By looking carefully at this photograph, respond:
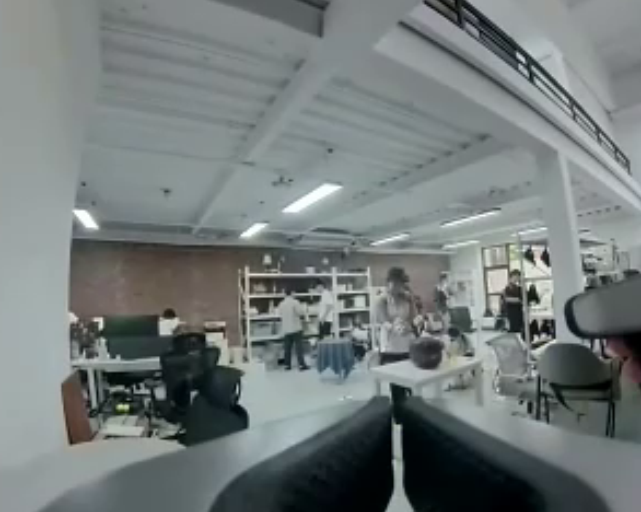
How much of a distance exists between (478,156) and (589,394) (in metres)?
2.474

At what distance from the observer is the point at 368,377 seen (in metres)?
4.730

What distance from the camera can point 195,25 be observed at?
161.9 cm

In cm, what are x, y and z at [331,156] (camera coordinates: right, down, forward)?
(10.0, -106.8, 345.0)

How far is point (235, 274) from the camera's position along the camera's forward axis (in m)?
5.720

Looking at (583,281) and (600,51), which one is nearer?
(583,281)

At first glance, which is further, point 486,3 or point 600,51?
point 600,51

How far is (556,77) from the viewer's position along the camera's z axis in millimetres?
4014

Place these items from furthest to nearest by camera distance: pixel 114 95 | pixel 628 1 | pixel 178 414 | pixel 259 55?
pixel 628 1, pixel 178 414, pixel 114 95, pixel 259 55

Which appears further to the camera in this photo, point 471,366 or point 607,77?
point 607,77

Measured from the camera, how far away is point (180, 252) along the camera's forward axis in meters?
5.494

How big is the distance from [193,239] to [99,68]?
12.970 feet

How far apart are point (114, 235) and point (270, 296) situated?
8.997 feet

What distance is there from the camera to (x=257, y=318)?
5.425 m

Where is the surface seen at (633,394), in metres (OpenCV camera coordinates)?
(2.620, 1.269, 1.949)

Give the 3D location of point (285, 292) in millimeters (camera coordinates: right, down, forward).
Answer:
(-584, 597, 5503)

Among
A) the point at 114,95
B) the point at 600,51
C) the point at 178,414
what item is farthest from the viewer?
the point at 600,51

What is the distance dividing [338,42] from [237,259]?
469.2cm

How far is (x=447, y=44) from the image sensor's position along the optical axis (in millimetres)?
1716

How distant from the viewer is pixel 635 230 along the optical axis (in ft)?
16.514

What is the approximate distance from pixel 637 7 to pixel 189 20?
6.789m

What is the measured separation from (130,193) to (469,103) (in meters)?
4.383

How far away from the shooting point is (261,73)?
207.7 centimetres
